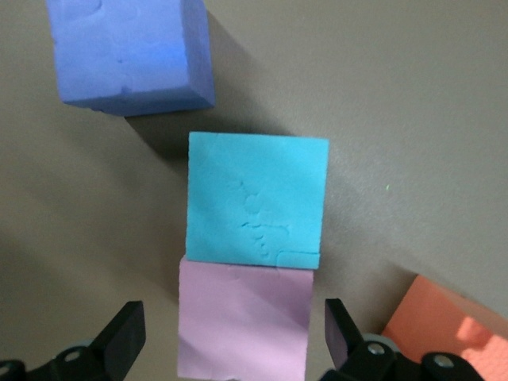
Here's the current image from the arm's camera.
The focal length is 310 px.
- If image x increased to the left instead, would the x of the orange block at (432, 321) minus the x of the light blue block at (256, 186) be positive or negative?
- negative
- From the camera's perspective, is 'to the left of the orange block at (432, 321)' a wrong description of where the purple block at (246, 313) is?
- no
